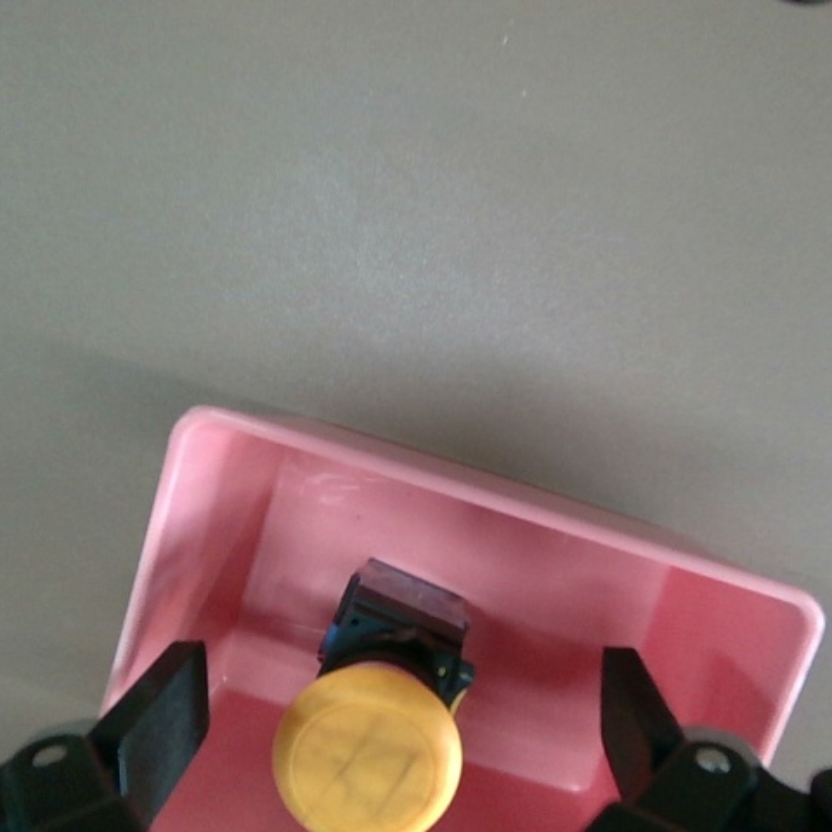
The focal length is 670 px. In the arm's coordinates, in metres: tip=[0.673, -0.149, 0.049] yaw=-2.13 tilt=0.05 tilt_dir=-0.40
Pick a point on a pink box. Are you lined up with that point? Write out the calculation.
Pink box: at (503, 494)
Going straight down, the gripper lands at: (410, 662)
Offset right in the image ~ 0.022 m
Offset up in the image ~ 0.043 m
Image right, in the arm's axes = (cos(yaw), sin(yaw)) = (cos(-2.13), sin(-2.13)) = (-0.531, -0.848)
Image up, in the arm's axes = (-sin(yaw), cos(yaw)) = (0.848, -0.531)
Move = offset right * image right + offset up * image up = 0.022 * (-0.531, -0.848) + 0.043 * (0.848, -0.531) = (0.025, -0.041) m
New position = tip + move = (0.673, -0.149) + (0.025, -0.041) = (0.698, -0.190) m
Length of the move = sqrt(0.025**2 + (-0.041)**2) = 0.048 m
Lined up (within 0.02 m)? 0.048 >= 0.02, so no
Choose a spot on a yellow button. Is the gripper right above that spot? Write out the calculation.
Yellow button: at (368, 749)
Going straight down, the gripper lands at: (410, 662)
Offset right in the image ~ -0.007 m
Offset up in the image ~ -0.004 m
Image right, in the arm's axes = (cos(yaw), sin(yaw)) = (cos(-2.13), sin(-2.13)) = (-0.531, -0.848)
Image up, in the arm's axes = (-sin(yaw), cos(yaw)) = (0.848, -0.531)
Move = offset right * image right + offset up * image up = -0.007 * (-0.531, -0.848) + (-0.004) * (0.848, -0.531) = (0.000, 0.008) m
New position = tip + move = (0.673, -0.149) + (0.000, 0.008) = (0.673, -0.141) m
Length of the move = sqrt(0.000**2 + 0.008**2) = 0.008 m
Lined up (within 0.02 m)? 0.008 < 0.02, so yes
